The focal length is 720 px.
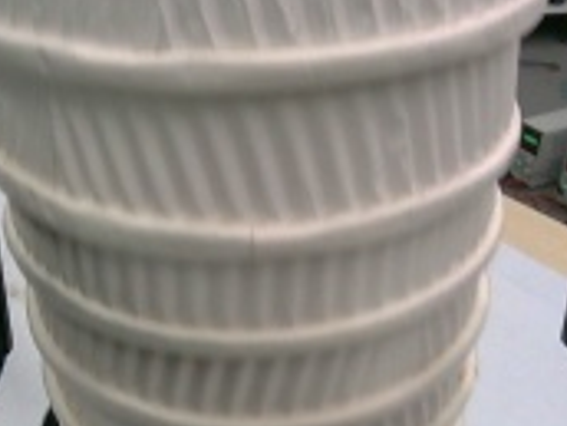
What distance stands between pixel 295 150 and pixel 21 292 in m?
0.36

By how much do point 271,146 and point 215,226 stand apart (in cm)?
1.1

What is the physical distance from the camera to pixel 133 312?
0.286 ft

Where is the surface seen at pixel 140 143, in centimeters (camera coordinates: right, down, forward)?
(-1.6, -0.7, 7.8)

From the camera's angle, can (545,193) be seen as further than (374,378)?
Yes

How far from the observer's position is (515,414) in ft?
1.07

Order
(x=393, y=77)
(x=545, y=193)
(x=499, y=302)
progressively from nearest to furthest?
1. (x=393, y=77)
2. (x=499, y=302)
3. (x=545, y=193)

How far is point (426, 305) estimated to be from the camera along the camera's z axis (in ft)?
0.31

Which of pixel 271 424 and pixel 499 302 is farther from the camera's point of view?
pixel 499 302

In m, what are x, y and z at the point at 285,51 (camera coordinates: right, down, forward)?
(0.000, -0.016, 0.074)

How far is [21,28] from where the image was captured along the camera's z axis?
79 mm

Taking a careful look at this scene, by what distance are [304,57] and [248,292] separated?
2.8 centimetres

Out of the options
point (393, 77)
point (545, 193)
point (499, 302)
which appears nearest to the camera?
point (393, 77)

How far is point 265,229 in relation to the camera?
81mm

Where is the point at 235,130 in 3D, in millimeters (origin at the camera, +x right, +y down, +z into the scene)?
(-5, -9, 77)

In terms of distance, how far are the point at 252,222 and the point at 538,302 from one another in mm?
351

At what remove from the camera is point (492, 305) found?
39.5cm

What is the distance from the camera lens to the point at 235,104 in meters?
0.08

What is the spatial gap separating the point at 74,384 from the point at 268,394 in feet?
0.09

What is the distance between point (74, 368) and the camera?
94 mm

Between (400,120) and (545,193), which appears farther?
(545,193)

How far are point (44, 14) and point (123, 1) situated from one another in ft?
0.03

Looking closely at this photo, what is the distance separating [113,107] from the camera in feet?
0.25
